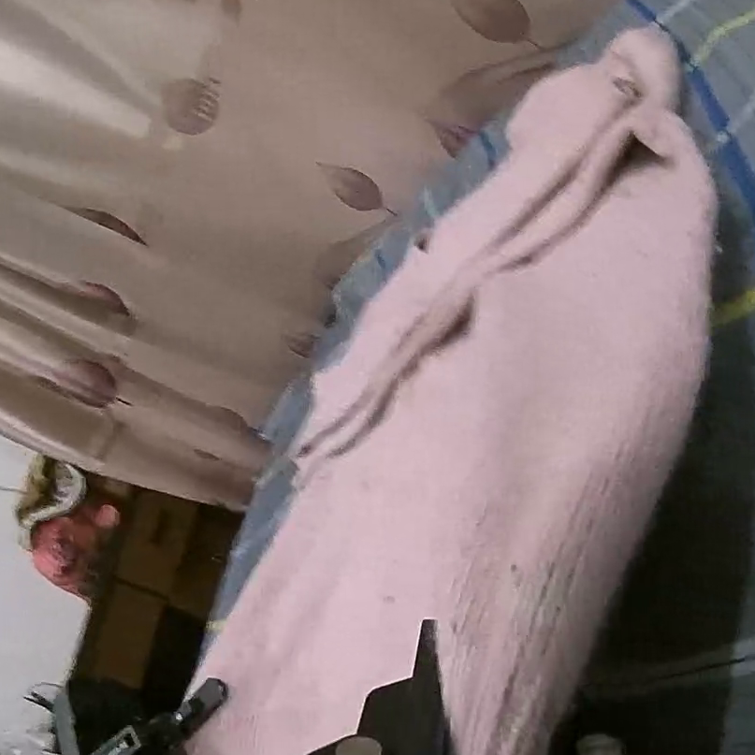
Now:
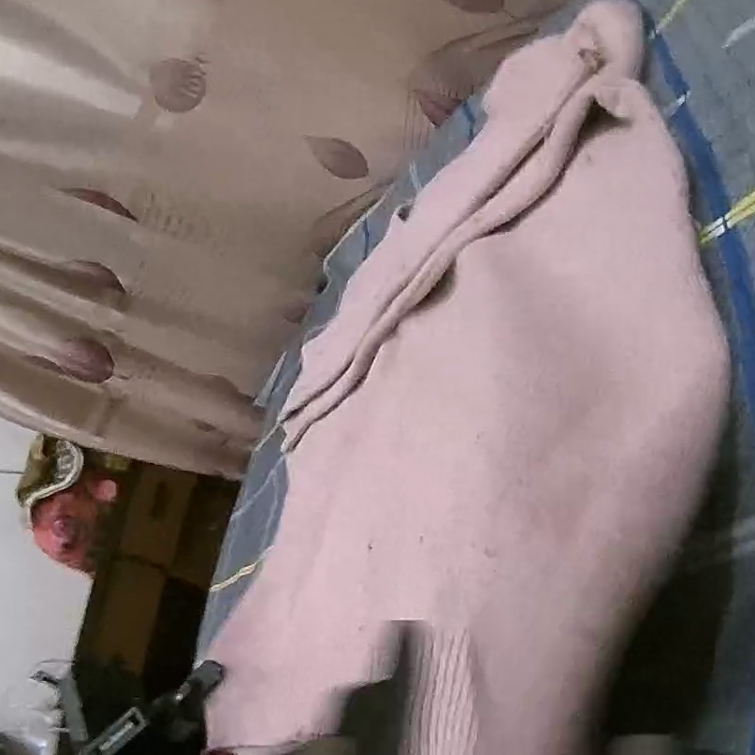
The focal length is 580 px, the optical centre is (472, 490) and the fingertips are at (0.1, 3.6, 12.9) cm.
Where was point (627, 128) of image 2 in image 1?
[667, 166]
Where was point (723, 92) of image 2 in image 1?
out of view
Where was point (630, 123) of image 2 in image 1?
[670, 160]
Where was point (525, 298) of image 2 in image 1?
[548, 341]
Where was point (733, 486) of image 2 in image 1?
out of view
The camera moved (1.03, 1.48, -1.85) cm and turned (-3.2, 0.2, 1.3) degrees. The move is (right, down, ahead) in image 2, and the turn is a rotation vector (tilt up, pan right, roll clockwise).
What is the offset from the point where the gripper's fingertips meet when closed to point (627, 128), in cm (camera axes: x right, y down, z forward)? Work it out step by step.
Same point in image 1: (667, 166)
Lens distortion: too large to triangulate
Depth ≈ 23.6 cm
Right of the camera ≈ 7.6 cm
Down from the camera ≈ -17.7 cm
Offset = (right, down, depth) − fingertips = (7.6, -17.7, 23.6) − (0.1, 3.6, 12.9) = (7.5, -21.3, 10.7) cm
Is that point where the fingertips would close? no
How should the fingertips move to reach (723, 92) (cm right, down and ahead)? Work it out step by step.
Same point in image 1: out of view, so can't triangulate
Depth ≈ 19.2 cm
Right of the camera ≈ 11.0 cm
Down from the camera ≈ -17.5 cm
Offset = (right, down, depth) − fingertips = (11.0, -17.5, 19.2) − (0.1, 3.6, 12.9) = (10.9, -21.1, 6.3) cm
Is that point where the fingertips would close? no
